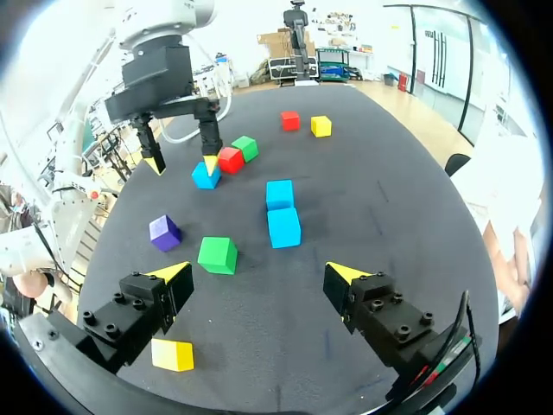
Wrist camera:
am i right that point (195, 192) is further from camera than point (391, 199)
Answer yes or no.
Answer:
Yes
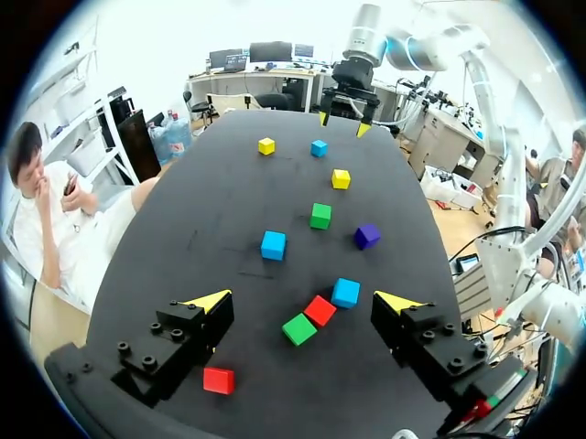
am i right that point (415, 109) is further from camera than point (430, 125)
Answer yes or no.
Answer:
Yes
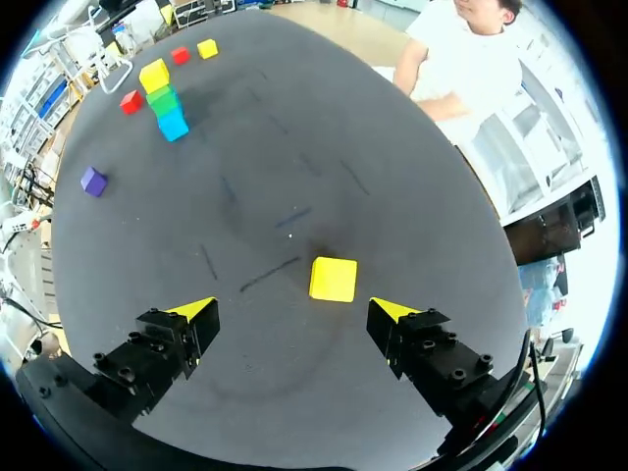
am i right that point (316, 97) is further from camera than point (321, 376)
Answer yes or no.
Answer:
Yes
